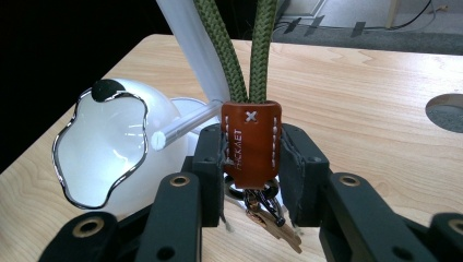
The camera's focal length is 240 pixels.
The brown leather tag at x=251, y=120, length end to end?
It comes to about 3.1 centimetres.
